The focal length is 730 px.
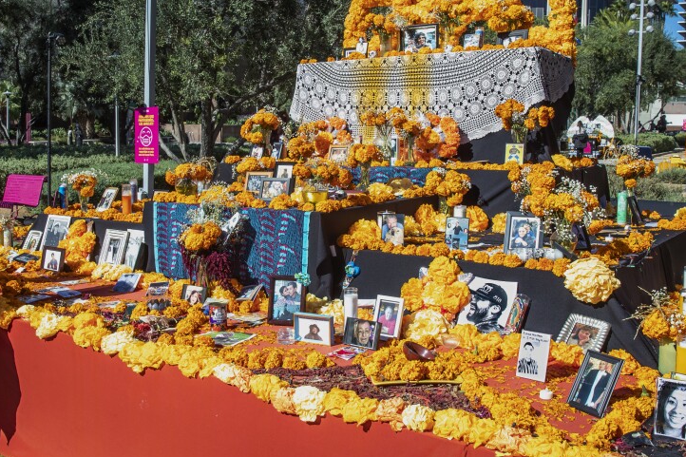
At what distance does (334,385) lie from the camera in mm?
3361

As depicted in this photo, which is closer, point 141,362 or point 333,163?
point 141,362

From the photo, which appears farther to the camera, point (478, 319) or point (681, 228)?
point (681, 228)

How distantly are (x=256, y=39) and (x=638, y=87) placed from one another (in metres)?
15.8

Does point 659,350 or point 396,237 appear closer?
point 659,350

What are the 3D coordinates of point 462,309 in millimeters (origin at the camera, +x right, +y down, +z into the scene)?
(698, 473, 4379)

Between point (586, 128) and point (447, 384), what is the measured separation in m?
10.1

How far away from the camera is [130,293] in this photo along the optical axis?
518cm

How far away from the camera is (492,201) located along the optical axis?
7.26 m

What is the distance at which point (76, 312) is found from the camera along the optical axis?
4.43 metres

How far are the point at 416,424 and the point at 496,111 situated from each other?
5.77m

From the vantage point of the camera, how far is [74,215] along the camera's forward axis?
20.9 feet

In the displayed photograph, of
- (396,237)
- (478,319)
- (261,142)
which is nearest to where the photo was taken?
(478,319)

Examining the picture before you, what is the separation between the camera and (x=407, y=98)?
8.87 m

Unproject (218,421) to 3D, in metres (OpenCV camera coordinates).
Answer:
(-0.57, 0.87, 3.32)

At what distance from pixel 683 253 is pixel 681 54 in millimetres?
41067

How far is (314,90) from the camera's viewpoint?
9.73m

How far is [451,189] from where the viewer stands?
6.54 metres

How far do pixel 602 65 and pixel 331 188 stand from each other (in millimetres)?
35717

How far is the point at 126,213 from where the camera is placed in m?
6.29

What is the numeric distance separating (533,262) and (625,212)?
3006 millimetres

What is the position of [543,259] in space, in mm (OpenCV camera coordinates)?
(1149, 178, 4303)

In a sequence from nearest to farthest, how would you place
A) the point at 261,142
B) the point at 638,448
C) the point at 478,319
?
the point at 638,448 → the point at 478,319 → the point at 261,142
